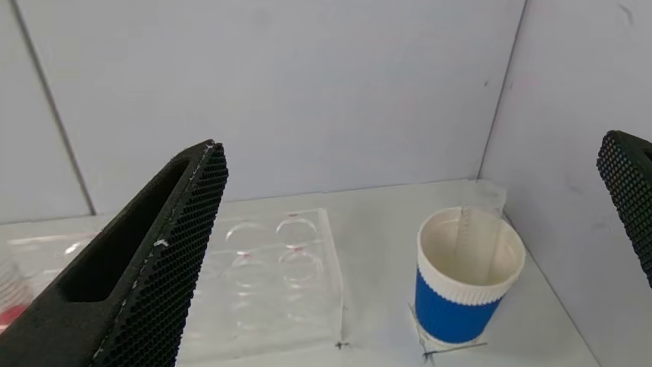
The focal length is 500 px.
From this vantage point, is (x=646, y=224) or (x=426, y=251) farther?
(x=426, y=251)

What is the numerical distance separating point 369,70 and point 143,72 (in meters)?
0.186

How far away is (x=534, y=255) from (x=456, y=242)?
126 millimetres

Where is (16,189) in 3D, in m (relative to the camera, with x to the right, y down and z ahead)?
(-0.271, 0.005, 0.462)

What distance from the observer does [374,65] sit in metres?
0.433

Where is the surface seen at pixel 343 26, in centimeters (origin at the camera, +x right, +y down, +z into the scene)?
(1.5, -13.0, 40.4)

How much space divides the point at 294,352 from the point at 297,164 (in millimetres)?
185

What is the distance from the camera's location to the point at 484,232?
0.369 metres

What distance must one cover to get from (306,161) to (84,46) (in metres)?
0.211

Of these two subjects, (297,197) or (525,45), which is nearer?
(525,45)

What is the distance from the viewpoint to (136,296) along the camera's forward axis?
3.25 inches

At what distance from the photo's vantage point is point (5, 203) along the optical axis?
47.0cm

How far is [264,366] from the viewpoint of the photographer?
1.223ft

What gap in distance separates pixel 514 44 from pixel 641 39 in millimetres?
156

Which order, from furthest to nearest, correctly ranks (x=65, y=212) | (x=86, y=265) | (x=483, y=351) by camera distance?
1. (x=65, y=212)
2. (x=483, y=351)
3. (x=86, y=265)

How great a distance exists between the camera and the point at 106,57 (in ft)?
1.287

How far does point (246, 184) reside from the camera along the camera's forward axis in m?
0.500

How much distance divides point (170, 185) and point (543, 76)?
0.379m

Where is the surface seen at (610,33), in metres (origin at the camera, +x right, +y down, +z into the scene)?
(0.197, -0.104, 0.320)

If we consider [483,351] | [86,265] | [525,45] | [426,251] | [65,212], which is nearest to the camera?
[86,265]

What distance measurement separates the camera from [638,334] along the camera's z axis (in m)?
0.328

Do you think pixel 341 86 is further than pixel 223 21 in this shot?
Yes

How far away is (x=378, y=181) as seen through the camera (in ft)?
1.727
